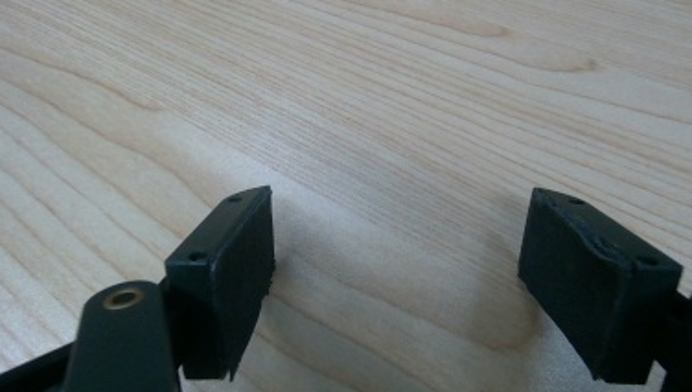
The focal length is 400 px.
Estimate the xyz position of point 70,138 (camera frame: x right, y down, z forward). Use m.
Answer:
(-0.088, -0.018, 0.131)

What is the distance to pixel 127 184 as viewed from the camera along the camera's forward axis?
0.121 meters

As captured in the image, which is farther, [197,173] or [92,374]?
[197,173]

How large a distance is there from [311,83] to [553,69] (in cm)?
8.5

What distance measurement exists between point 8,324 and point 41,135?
0.202 feet

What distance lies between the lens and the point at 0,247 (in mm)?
113

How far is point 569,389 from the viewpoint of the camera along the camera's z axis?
3.52 inches

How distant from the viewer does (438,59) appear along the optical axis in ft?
0.468

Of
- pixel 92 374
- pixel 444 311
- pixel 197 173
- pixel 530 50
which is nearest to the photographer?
pixel 92 374

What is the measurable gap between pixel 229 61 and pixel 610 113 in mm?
132

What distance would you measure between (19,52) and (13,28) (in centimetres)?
1.6

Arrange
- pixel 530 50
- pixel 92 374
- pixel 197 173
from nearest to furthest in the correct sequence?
1. pixel 92 374
2. pixel 197 173
3. pixel 530 50

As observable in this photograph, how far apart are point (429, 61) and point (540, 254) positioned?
8.6 centimetres

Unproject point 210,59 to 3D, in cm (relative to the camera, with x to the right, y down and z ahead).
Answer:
(-4.9, -4.9, 14.6)

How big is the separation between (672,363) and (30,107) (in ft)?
0.604

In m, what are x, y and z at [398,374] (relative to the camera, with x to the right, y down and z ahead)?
(0.012, 0.042, 0.092)

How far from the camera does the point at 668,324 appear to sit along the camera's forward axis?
0.196 feet

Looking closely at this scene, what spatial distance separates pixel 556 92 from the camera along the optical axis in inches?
5.24

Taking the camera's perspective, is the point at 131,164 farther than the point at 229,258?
Yes

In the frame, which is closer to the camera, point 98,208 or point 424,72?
point 98,208

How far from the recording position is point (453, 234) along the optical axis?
109 millimetres

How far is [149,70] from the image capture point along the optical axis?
145mm

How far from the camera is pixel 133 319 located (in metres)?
0.058
